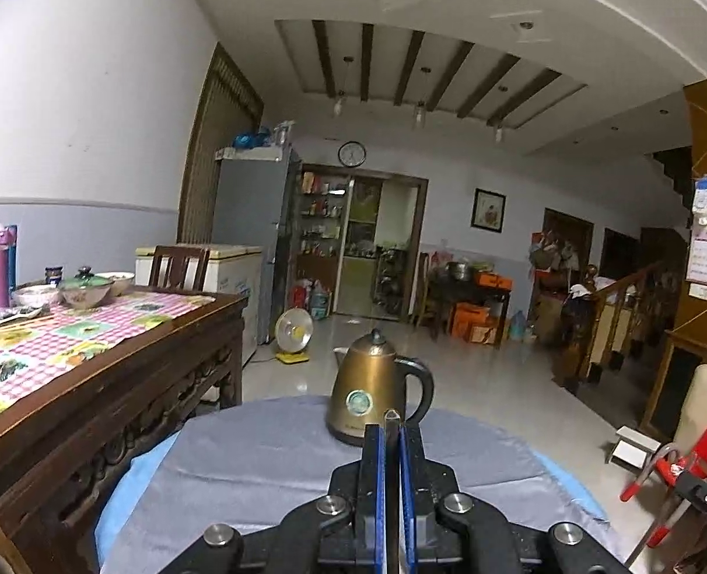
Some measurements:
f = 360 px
Q: Tell me how far it is between the round bench at <270, 467> and the spot at <200, 182>. No need to be exact.
A: Looks like 2.8m.
Q: Looking at this photo, what's the depth of the spot at <461, 364>? No need to be exact.
A: I'd estimate 3.4m.
Q: Can you tell how far the carved dark wooden table at <112, 396> is from the camera? No need to be exact.
A: Maybe 0.5m.
Q: Is the distance from the camera to the spot at <343, 180> greater than the distance to the brass kettle at <372, 390>?
A: yes
Q: I wonder if the spot at <461, 253> is further away from the camera than the round bench at <270, 467>.
A: yes
